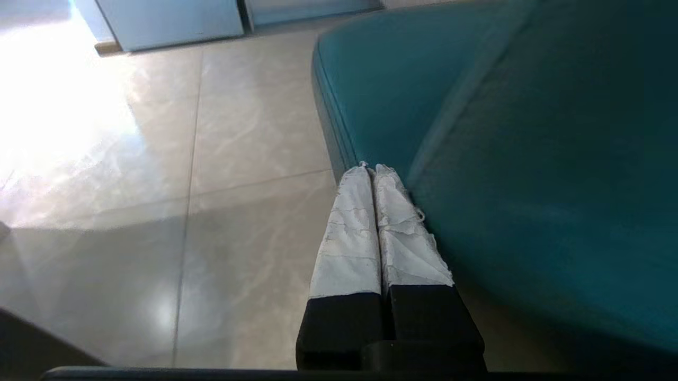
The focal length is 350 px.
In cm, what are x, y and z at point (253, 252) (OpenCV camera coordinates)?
(-23.5, 16.0, 92.9)

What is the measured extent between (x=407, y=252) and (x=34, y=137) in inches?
68.61

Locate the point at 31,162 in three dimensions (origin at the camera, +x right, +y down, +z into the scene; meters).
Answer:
(-1.106, -0.111, 1.218)

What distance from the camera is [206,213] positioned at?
1029 millimetres

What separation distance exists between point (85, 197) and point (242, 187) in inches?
19.97

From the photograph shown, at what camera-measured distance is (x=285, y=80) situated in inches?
61.13

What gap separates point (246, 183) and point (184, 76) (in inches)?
32.96

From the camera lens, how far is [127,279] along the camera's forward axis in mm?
884

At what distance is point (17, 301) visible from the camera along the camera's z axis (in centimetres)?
85.1

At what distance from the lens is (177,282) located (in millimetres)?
872

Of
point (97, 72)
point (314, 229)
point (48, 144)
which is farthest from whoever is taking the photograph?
point (97, 72)

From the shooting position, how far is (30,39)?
196.3cm

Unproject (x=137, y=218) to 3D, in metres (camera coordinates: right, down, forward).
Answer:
(-0.606, 0.076, 1.023)

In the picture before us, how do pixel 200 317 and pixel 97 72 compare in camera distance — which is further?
pixel 97 72

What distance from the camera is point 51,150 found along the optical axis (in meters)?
1.262

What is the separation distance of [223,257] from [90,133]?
0.877 meters

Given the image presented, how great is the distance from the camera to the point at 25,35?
6.567ft

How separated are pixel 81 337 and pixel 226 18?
158.9 cm

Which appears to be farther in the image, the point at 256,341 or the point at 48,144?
the point at 48,144

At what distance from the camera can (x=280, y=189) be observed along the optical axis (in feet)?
3.573

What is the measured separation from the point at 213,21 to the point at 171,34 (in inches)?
8.89

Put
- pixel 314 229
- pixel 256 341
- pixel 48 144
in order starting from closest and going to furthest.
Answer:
pixel 256 341 < pixel 314 229 < pixel 48 144
